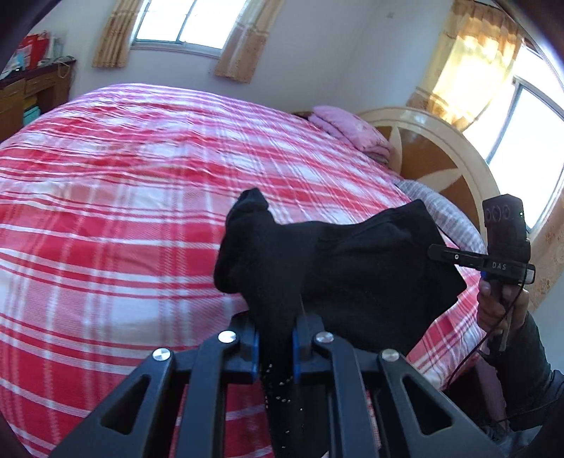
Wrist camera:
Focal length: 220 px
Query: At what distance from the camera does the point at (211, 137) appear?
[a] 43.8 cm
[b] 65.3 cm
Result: [a]
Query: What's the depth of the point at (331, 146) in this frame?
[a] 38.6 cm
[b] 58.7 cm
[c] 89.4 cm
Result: [c]
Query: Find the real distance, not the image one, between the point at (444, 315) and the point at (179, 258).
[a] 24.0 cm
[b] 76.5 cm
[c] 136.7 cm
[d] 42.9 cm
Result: [d]
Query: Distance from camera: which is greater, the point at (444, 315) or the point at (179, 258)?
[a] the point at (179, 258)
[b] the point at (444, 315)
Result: [b]
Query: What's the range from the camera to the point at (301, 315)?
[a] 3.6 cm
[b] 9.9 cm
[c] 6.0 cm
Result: [b]
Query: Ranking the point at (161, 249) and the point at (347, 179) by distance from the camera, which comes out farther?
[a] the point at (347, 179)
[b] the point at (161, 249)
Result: [a]
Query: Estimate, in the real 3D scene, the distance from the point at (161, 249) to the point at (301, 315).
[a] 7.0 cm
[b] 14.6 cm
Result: [b]
